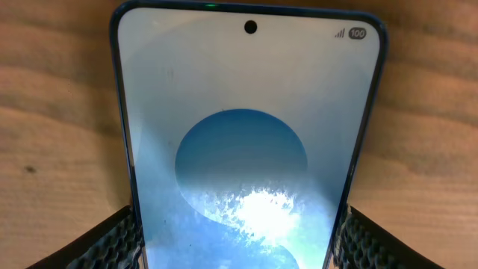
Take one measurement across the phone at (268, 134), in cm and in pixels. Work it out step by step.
Physical span ≈ 7.1 cm
Opposite edges: (124, 134), (363, 134)
Span in pixels = 363 - 124 = 239 px
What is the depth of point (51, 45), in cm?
7.0
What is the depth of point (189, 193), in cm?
8.0
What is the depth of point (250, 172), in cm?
7.6
